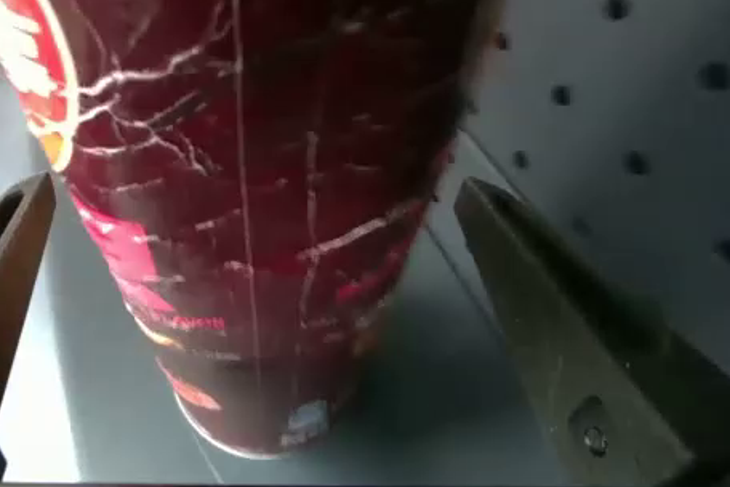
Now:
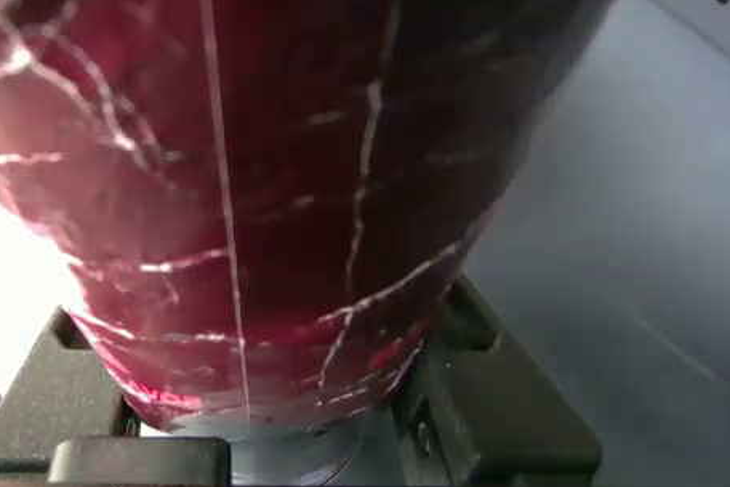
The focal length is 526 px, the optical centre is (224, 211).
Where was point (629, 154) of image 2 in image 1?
hidden
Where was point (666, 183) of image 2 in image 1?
hidden
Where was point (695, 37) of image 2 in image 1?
hidden
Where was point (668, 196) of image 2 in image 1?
hidden
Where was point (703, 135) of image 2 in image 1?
hidden
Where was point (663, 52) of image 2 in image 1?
hidden
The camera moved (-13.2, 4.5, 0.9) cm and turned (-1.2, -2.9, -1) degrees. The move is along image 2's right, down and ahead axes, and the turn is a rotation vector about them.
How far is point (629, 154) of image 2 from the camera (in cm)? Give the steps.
In image 1: hidden, so can't triangulate
Estimated depth ≈ 21.0 cm
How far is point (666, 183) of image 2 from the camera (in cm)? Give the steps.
In image 1: hidden, so can't triangulate
Estimated depth ≈ 20.1 cm
